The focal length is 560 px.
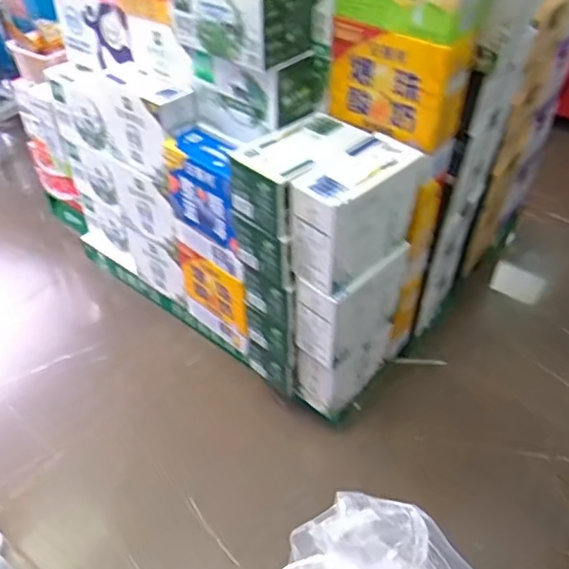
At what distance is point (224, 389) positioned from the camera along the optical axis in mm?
1803

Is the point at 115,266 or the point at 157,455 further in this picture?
the point at 115,266

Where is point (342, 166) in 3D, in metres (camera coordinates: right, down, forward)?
(0.113, -0.234, 1.103)

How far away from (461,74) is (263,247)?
0.520 m

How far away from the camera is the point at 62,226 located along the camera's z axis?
88.26 inches

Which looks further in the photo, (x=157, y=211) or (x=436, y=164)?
(x=157, y=211)

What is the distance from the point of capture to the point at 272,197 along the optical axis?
1.104 meters

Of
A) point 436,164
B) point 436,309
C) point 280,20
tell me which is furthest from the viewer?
point 436,309

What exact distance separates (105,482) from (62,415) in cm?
28.3

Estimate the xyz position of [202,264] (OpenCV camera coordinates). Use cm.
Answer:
(-22.8, -5.6, 151.8)

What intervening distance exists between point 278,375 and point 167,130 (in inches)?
27.19

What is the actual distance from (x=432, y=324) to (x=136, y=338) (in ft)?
3.115

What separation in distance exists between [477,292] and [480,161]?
0.570m

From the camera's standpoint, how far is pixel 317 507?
1.579 metres

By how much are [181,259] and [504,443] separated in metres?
1.069

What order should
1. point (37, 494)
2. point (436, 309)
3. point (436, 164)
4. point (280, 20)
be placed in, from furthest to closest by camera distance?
point (436, 309) → point (37, 494) → point (436, 164) → point (280, 20)

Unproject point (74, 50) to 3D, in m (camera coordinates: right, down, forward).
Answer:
(-0.606, -0.674, 1.561)

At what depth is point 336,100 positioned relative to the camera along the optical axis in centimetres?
120.4

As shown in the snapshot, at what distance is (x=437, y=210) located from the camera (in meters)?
1.323

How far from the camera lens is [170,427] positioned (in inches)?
63.30

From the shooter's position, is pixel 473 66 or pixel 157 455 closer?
pixel 473 66

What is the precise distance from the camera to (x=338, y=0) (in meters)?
1.071

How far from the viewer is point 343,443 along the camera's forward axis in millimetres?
1775
